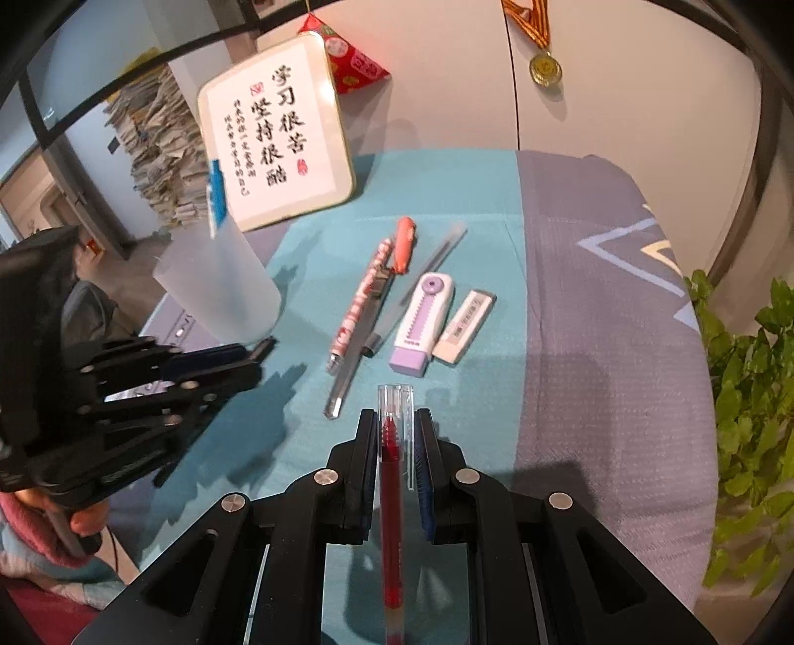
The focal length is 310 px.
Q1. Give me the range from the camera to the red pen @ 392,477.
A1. 10.4 centimeters.

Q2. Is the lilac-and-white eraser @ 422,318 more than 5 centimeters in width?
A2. No

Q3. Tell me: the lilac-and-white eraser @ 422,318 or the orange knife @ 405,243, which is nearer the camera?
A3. The lilac-and-white eraser, I think.

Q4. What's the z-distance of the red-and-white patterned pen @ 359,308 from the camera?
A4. That's 22.1 centimeters.

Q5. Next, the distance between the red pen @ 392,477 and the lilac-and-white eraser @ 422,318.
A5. They're about 11.1 centimeters apart.

